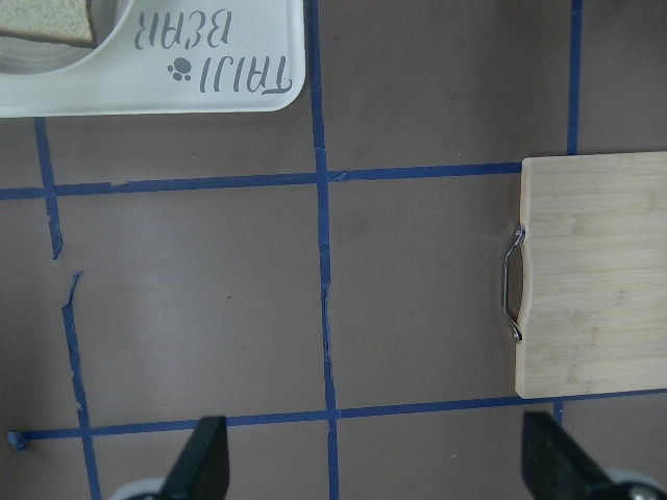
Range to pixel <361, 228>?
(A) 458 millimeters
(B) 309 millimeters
(A)
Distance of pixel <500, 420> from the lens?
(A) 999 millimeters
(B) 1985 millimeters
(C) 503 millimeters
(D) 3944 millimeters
(C)
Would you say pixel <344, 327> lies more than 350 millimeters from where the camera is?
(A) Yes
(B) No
(A)
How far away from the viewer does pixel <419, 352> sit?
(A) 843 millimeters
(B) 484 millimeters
(B)
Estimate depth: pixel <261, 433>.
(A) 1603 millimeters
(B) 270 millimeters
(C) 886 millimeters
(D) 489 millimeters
(D)
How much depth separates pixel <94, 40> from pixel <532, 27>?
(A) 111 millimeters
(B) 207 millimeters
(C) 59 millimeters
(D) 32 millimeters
(C)
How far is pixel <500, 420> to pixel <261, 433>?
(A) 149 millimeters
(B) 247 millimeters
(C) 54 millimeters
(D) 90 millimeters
(B)
